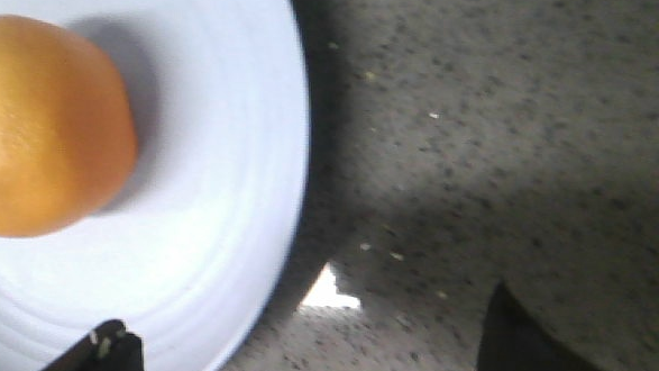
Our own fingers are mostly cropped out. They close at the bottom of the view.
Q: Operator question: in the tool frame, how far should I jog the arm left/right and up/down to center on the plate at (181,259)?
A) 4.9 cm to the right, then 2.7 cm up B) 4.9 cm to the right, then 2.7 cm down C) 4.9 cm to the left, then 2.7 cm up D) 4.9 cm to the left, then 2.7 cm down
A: D)
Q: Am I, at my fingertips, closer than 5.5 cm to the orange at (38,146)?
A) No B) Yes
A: A)
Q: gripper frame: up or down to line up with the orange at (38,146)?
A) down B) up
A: B)
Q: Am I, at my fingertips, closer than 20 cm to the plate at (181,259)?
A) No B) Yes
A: B)
